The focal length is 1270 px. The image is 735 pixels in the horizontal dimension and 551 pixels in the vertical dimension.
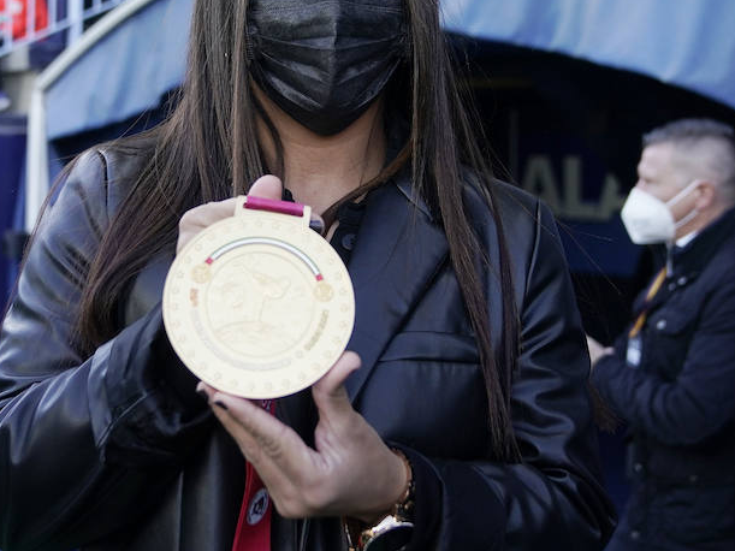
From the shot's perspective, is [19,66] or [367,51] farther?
[19,66]

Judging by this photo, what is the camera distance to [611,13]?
418 centimetres

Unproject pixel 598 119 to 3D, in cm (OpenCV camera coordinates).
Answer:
(119, -81, 658)

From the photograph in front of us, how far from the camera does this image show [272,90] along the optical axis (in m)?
1.61

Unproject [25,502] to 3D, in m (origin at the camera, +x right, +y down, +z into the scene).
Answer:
(-0.38, 0.25, 1.42)

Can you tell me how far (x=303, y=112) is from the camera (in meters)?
1.60

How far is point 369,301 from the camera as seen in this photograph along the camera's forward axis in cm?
152

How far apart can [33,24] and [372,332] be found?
276 inches

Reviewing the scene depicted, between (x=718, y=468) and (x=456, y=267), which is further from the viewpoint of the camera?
(x=718, y=468)

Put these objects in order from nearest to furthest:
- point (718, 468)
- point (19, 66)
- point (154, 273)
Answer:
point (154, 273) < point (718, 468) < point (19, 66)

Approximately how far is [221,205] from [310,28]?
1.06 ft

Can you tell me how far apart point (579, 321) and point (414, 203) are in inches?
10.7

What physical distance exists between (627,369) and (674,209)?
1.62 ft

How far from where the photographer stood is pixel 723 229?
3737mm

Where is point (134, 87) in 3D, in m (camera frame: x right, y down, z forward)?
(-1.04, -0.84, 5.61)

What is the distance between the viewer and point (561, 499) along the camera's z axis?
1.53 meters

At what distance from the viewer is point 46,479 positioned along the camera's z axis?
1391mm

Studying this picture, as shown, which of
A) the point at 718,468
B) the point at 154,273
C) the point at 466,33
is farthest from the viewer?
the point at 466,33

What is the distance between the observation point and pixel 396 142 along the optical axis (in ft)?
5.61

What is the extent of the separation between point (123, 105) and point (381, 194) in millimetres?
4219

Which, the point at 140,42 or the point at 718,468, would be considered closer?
the point at 718,468

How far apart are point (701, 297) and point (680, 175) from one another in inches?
15.0

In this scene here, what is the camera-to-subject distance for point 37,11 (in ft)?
26.7
